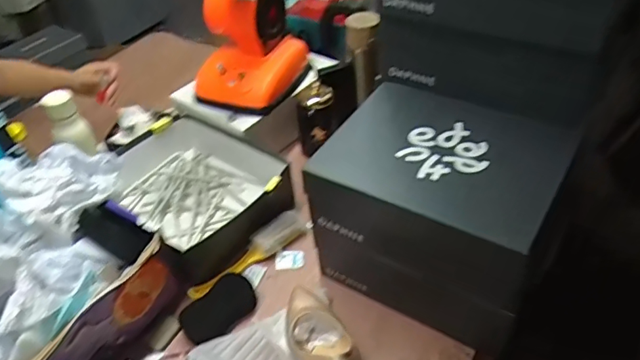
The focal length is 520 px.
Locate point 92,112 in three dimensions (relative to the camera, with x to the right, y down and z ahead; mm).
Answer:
(-466, -138, 1055)

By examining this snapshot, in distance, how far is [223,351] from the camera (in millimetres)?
711

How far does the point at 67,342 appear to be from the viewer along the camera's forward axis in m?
0.66

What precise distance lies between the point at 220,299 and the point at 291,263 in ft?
0.43

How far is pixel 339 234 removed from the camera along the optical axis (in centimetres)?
74.2

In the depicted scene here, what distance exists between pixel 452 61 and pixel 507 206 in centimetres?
23.5

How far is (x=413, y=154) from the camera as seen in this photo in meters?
0.70

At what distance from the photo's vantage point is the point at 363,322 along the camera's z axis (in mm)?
751

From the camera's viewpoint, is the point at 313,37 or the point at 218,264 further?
the point at 313,37

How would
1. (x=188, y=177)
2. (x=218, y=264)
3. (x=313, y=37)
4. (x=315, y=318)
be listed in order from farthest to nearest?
(x=313, y=37)
(x=188, y=177)
(x=218, y=264)
(x=315, y=318)

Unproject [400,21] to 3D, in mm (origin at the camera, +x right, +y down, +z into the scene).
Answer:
(111, -220, 733)

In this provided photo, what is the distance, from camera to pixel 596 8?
0.66 m

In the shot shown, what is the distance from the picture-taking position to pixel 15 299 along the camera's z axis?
66.2 cm

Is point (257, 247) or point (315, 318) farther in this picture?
point (257, 247)

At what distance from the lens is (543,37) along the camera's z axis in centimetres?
71.7

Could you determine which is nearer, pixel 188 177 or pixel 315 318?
pixel 315 318

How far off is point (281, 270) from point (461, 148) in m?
0.35

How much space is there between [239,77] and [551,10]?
21.92 inches

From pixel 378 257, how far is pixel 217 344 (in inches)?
9.97

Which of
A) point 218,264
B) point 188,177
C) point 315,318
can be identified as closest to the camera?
point 315,318

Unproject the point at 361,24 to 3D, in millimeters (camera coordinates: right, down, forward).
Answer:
(73, -276, 934)

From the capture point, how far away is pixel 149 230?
741 mm

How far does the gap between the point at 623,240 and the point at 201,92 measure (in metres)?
0.81
